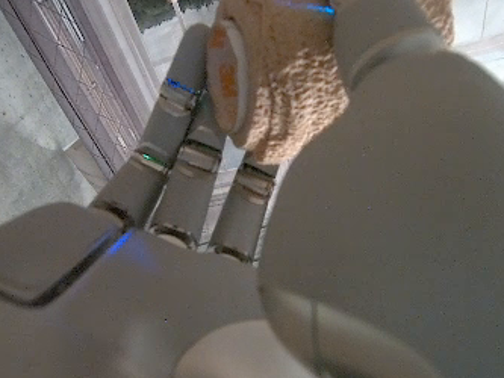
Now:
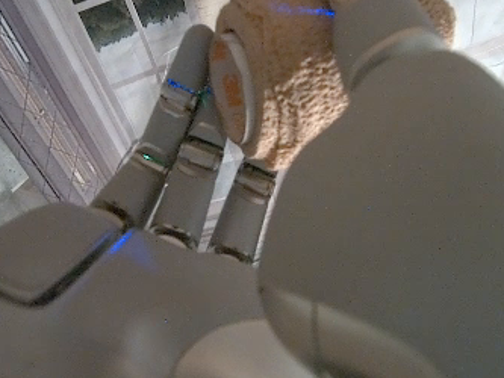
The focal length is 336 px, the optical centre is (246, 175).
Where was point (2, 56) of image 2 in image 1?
[62, 36]
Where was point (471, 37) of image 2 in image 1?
[481, 31]
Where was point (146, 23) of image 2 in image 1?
[184, 9]
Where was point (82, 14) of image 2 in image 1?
[130, 0]
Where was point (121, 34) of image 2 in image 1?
[163, 18]
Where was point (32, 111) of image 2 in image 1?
[85, 83]
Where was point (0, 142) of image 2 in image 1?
[52, 107]
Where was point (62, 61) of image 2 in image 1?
[112, 41]
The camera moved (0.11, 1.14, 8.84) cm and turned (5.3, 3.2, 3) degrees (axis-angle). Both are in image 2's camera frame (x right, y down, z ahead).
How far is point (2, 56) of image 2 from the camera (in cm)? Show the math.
Same point in image 1: (62, 36)
Lens distortion: small, but non-square pixels can throw off triangulation
Depth by eye ≈ 52.7 cm
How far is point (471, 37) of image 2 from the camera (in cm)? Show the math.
Same point in image 1: (481, 31)
Lens distortion: small, but non-square pixels can throw off triangulation
Depth by eye ≈ 58.7 cm
